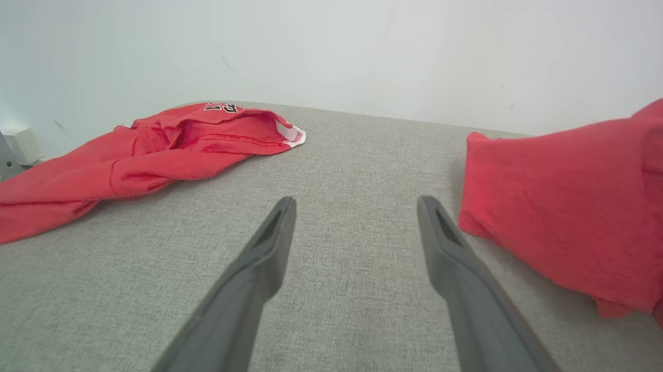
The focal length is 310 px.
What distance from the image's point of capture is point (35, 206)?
0.238 m

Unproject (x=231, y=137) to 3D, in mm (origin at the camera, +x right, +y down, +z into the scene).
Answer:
(-100, -49, 309)

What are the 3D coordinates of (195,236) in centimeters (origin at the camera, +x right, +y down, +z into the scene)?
(-10.5, 4.0, 23.6)

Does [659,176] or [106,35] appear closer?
[659,176]

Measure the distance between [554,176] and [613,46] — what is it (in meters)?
0.565

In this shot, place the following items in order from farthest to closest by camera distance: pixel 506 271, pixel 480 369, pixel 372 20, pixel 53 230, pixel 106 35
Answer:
1. pixel 106 35
2. pixel 372 20
3. pixel 53 230
4. pixel 506 271
5. pixel 480 369

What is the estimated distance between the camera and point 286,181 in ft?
0.968

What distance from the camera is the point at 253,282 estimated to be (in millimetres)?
76

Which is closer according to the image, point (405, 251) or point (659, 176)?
point (659, 176)

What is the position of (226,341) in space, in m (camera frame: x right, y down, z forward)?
(-0.021, 0.032, 0.061)

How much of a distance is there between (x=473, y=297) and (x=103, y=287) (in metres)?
0.232

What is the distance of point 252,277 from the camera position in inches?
2.98

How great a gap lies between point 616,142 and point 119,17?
822mm

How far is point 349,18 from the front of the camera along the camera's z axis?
56.8 cm

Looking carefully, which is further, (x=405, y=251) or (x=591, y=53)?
(x=591, y=53)

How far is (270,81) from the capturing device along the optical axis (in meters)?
0.648

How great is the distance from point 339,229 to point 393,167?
114mm

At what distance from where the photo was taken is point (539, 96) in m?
0.575

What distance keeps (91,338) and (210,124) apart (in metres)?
0.201

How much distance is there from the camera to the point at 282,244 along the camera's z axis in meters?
0.091

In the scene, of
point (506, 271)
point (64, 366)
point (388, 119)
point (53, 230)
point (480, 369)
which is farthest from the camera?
point (388, 119)

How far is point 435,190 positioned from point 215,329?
259 mm

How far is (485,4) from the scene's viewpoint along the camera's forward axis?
20.41 inches
